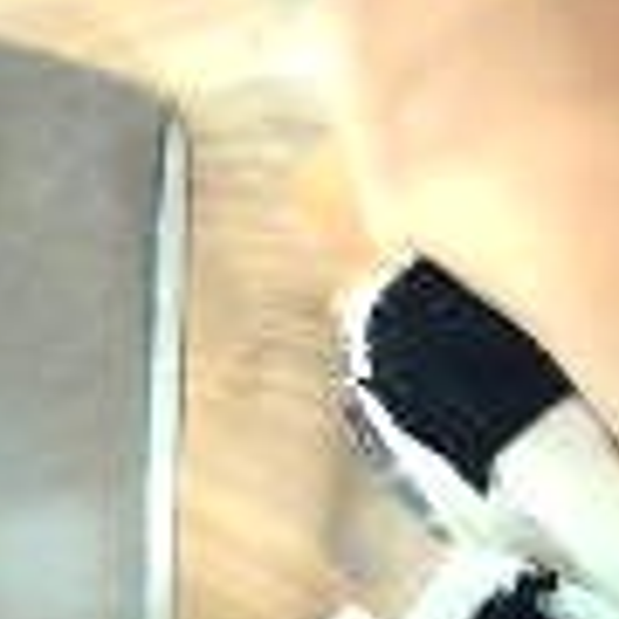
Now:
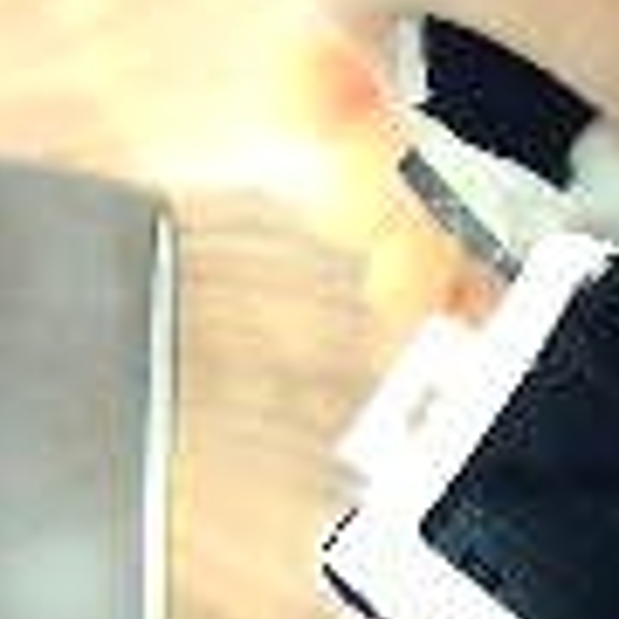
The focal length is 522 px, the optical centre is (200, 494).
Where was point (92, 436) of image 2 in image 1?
[85, 388]
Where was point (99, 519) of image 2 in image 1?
[94, 487]
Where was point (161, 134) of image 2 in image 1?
[170, 39]
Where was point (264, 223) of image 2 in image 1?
[297, 132]
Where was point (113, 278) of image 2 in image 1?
[112, 195]
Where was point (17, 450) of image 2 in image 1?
out of view
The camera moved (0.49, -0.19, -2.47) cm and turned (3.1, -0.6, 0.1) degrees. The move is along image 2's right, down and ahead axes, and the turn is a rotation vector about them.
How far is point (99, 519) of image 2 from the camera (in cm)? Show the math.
In image 1: (94, 487)
Lens distortion: small
Corrected for the turn = (94, 487) rotated by (-3.1, 0.6, -0.1) degrees = (100, 515)
Disparity in y = 515 - 519 = -4 px, too small to triangulate
Depth by eye: about 15.1 cm
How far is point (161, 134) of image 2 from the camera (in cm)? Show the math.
In image 1: (170, 39)
Lens distortion: too large to triangulate
Depth by eye: about 13.4 cm
